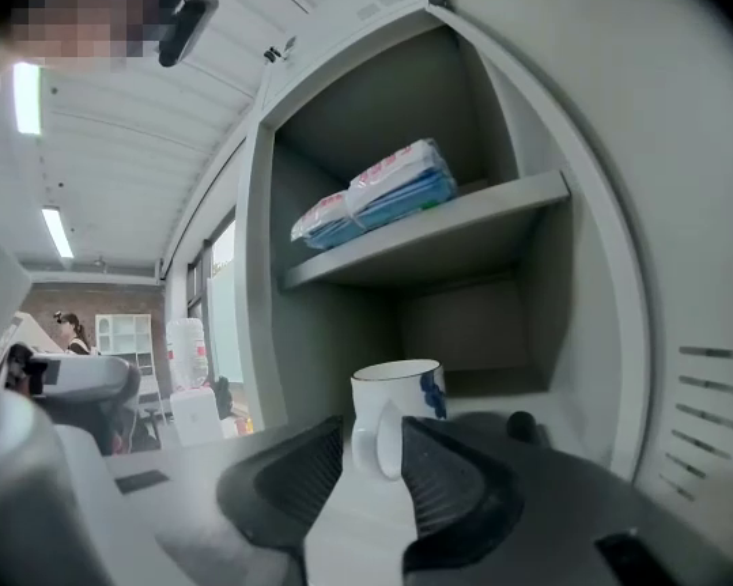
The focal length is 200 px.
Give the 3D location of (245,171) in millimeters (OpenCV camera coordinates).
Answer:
(-143, -146, 210)

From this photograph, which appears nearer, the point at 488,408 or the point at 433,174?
the point at 433,174

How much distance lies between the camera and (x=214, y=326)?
84.07 inches

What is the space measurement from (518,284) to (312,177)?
0.427 metres

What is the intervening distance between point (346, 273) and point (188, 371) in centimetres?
141.5

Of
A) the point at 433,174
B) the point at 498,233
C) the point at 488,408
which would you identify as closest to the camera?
the point at 433,174

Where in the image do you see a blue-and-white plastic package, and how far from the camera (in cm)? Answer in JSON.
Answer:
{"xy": [377, 191], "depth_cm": 13.5}

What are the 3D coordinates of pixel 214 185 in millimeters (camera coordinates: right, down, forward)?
(-1449, -1052, 1619)

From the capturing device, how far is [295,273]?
8.83 inches

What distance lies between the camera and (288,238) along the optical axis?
24.7 cm

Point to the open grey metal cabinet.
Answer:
(577, 272)

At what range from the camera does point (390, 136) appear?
0.295m

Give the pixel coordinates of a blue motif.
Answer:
[434, 396]

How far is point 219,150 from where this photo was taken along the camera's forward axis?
1372 mm

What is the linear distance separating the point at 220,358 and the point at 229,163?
1.993 meters

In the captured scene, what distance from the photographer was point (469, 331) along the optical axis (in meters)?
0.426

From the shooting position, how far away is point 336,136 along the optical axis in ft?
0.912

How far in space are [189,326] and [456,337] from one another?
150.4 centimetres

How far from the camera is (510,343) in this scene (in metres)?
0.375

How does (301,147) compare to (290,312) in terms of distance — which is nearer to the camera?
(290,312)
